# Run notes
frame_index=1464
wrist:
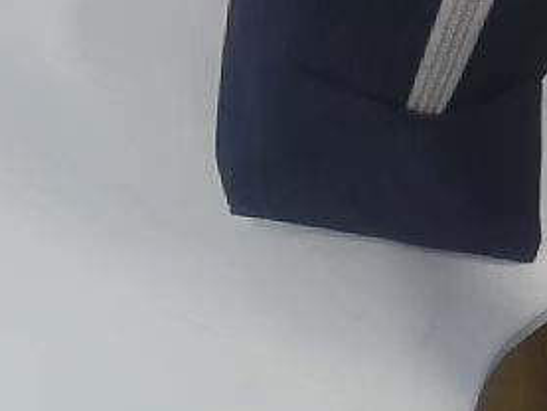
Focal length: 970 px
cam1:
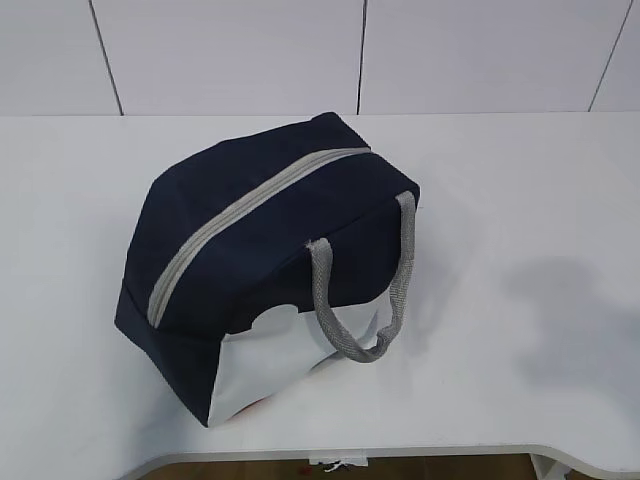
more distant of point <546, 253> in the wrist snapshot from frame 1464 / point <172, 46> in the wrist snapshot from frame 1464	point <172, 46> in the wrist snapshot from frame 1464
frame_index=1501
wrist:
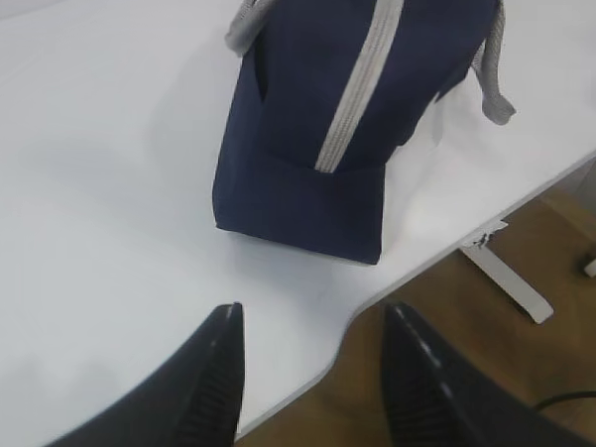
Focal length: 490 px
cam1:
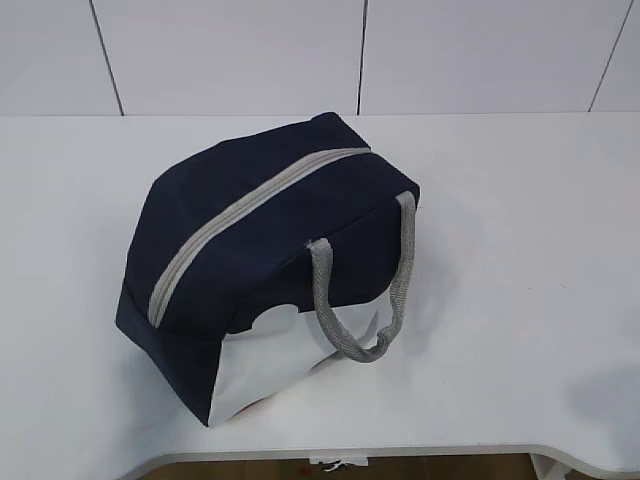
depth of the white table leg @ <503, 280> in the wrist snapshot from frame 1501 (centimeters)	124.5
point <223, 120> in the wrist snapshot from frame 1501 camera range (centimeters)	49.7
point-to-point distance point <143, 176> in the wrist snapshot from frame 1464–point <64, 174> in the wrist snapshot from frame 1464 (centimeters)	3.7
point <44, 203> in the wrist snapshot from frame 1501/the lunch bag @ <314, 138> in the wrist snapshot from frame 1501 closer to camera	lunch bag @ <314, 138> in the wrist snapshot from frame 1501
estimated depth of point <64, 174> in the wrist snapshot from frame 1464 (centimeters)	46.3
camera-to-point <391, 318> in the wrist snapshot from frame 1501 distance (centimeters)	10.8
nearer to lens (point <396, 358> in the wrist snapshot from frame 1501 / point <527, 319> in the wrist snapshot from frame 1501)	point <396, 358> in the wrist snapshot from frame 1501
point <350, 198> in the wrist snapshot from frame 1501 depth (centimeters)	34.3
